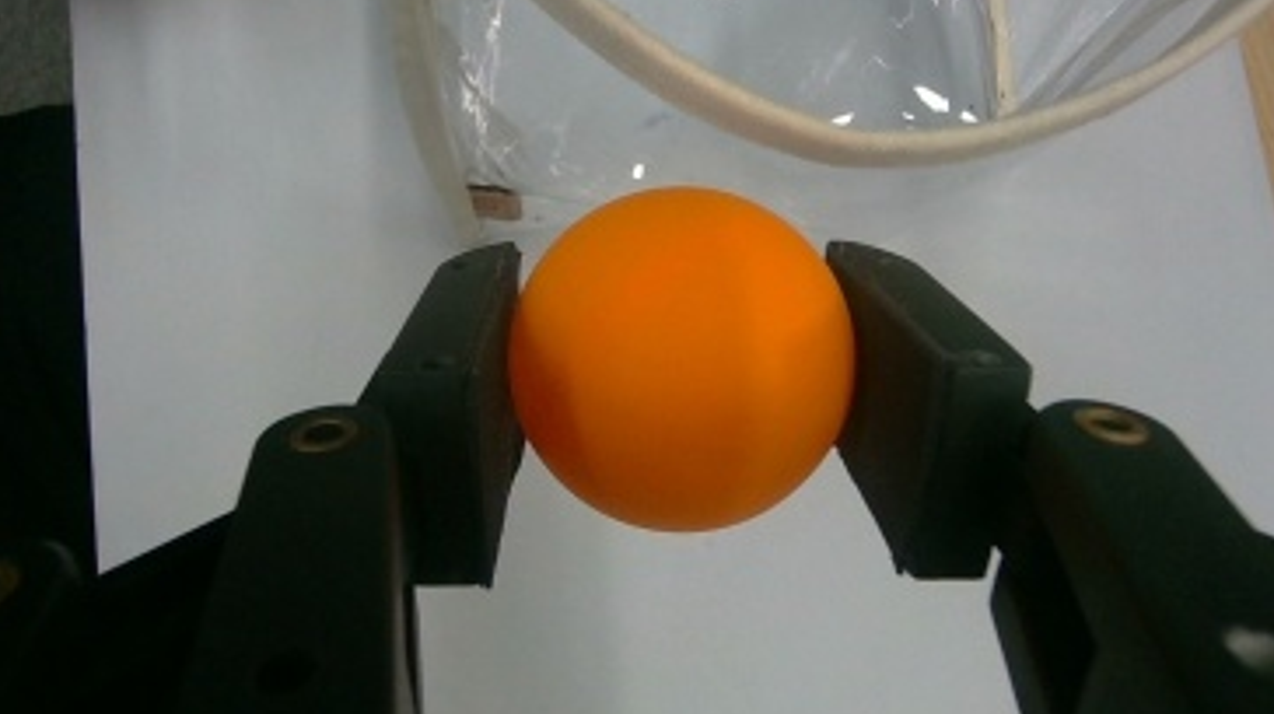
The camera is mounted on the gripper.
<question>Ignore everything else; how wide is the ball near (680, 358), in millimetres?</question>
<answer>About 43 millimetres.</answer>
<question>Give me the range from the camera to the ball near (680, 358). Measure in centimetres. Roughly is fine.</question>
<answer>About 9 centimetres.</answer>
